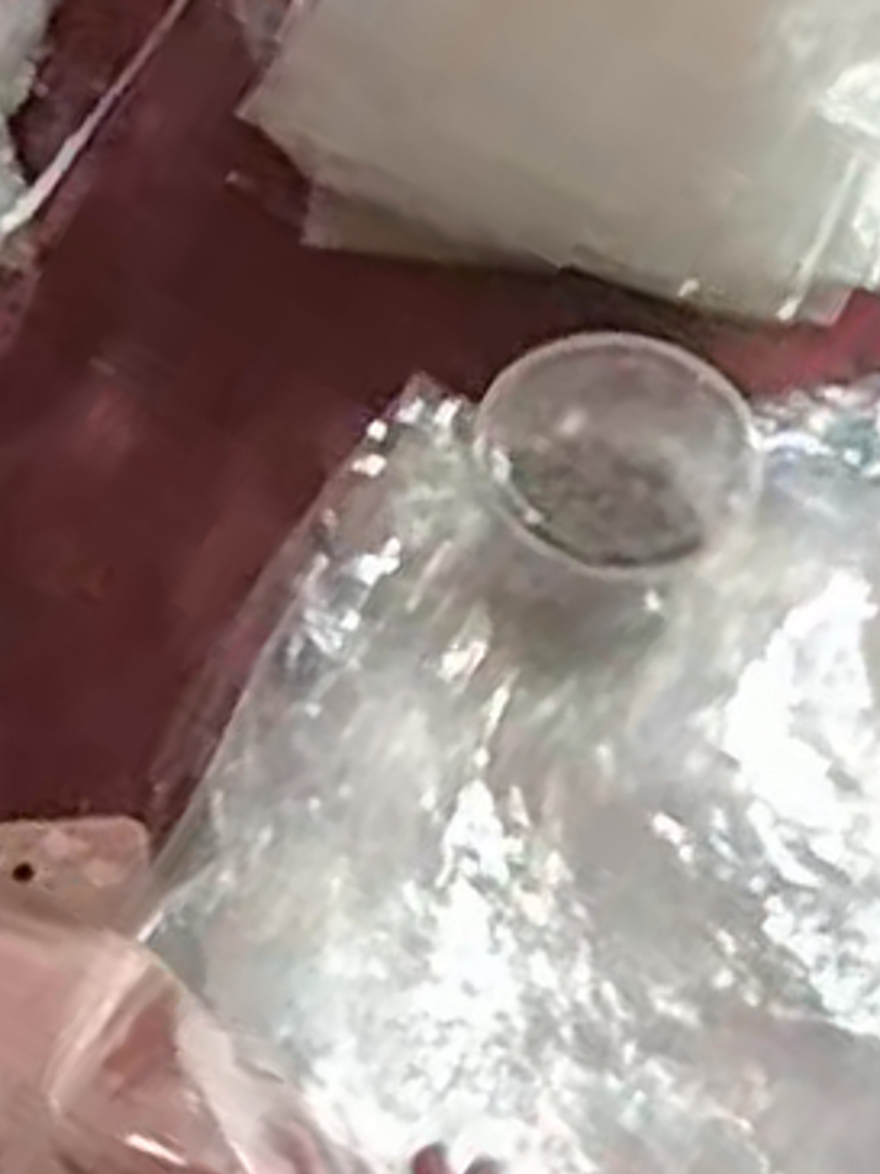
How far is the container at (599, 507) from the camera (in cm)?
85.7
